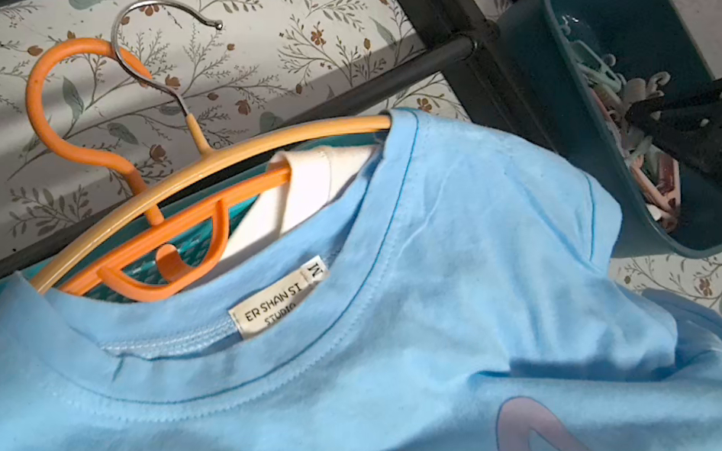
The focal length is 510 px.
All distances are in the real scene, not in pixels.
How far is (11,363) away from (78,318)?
3.2 centimetres

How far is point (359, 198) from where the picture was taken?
0.841ft

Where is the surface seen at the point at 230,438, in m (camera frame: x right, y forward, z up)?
(-0.048, 0.190, -0.074)

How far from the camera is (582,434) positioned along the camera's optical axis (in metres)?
0.26

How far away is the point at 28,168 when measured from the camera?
0.855 feet

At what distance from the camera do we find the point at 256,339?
8.35 inches

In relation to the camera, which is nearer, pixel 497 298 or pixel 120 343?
pixel 120 343

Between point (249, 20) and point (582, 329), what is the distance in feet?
0.89

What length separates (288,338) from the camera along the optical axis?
218mm

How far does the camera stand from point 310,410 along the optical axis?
0.21 meters

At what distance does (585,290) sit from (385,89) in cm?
18.1

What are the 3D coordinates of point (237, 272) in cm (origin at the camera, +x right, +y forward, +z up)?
(-5.3, 22.2, -2.0)

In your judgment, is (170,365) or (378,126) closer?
(170,365)

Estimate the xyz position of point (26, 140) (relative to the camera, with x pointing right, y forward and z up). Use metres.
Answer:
(-0.196, 0.263, 0.047)

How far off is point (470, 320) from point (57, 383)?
18.0 cm

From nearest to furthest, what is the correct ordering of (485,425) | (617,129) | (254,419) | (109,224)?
(109,224)
(254,419)
(485,425)
(617,129)

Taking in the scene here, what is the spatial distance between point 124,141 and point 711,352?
32.1 cm

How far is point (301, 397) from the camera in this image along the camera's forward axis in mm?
208

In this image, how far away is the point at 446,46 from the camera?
1.483ft

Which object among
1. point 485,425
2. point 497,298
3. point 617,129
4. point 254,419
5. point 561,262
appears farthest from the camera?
point 617,129

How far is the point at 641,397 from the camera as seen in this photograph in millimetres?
277

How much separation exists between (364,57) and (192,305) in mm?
283
